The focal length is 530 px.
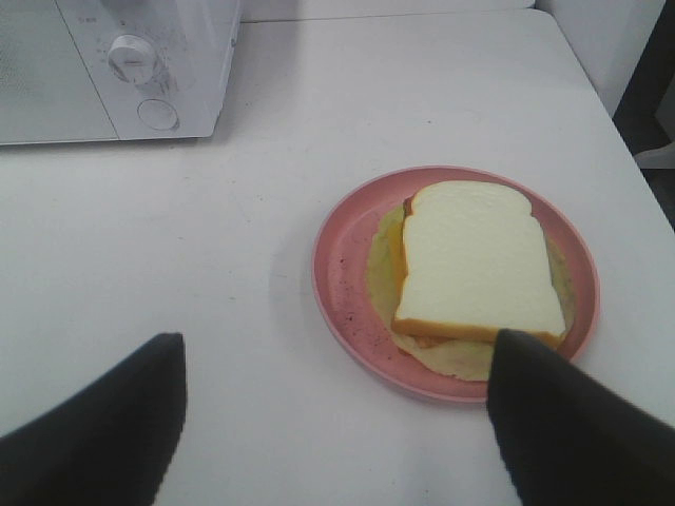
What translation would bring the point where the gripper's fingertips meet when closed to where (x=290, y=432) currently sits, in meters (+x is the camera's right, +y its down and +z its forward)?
(-0.031, 0.101, 0.228)

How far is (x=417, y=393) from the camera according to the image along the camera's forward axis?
1.138 feet

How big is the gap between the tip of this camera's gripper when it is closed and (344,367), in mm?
264

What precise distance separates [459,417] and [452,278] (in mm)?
92

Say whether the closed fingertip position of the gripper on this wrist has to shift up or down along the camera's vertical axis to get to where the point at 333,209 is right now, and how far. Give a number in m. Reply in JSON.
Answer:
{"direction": "up", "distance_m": 0.050}

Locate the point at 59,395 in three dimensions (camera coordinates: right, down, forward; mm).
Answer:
(-194, 114, 372)

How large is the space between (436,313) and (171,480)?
0.197 m

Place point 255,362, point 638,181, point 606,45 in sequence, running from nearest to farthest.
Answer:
point 255,362 < point 638,181 < point 606,45

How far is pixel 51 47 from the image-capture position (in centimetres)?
44.8

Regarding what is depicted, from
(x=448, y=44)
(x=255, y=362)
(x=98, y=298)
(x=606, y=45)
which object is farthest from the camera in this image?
(x=448, y=44)

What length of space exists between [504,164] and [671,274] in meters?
0.166

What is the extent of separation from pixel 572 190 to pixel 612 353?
6.41 inches

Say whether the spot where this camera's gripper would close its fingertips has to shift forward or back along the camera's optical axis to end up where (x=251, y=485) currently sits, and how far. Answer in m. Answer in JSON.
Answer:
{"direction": "forward", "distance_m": 0.208}

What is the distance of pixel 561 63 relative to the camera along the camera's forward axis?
60.7cm

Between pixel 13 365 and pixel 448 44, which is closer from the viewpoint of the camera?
pixel 13 365

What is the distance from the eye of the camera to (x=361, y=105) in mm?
571

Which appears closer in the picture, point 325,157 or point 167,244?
point 167,244

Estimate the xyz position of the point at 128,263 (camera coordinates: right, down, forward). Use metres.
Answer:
(-0.176, 0.026, 0.445)

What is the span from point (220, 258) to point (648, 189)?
1.257ft

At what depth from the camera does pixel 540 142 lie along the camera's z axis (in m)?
0.522

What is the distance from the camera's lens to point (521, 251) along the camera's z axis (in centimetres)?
36.8

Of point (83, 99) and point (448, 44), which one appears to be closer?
point (83, 99)

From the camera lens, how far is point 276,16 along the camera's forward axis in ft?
2.293

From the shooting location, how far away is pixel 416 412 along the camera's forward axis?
1.157 ft

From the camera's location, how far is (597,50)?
1.877 ft

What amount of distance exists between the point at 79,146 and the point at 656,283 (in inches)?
21.49

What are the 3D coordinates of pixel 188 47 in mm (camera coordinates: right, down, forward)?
(-126, -156, 448)
